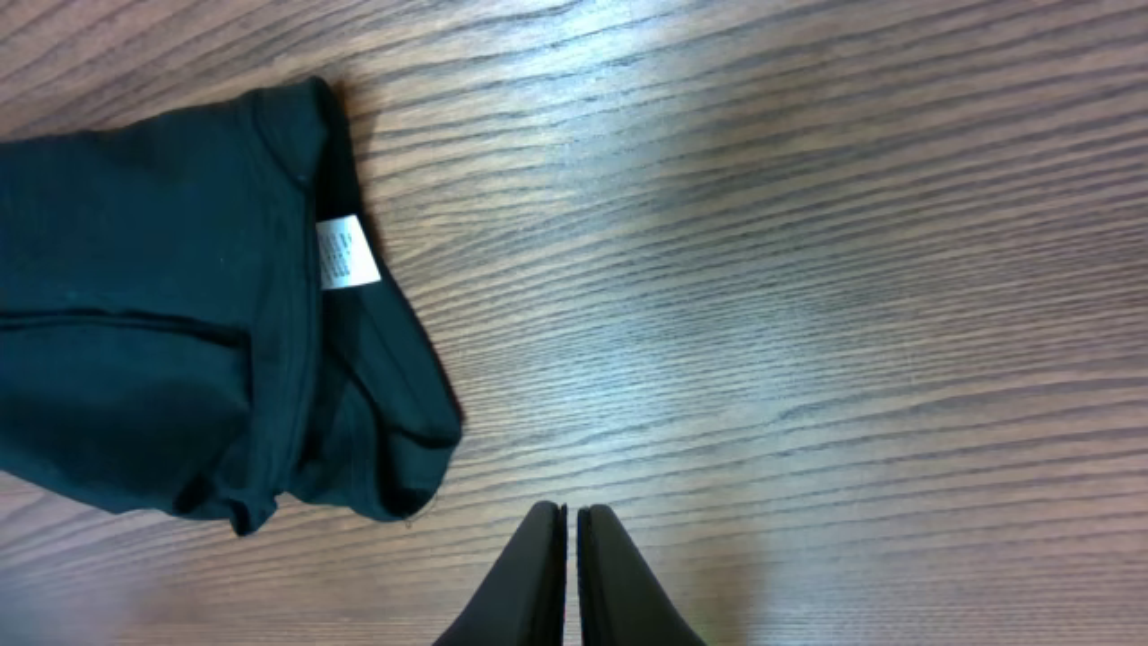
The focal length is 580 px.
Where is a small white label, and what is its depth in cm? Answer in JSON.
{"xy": [345, 252], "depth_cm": 21.4}
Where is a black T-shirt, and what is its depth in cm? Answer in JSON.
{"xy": [144, 288], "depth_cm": 22.9}
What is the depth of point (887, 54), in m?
0.160
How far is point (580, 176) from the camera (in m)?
0.192
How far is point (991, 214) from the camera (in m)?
0.175
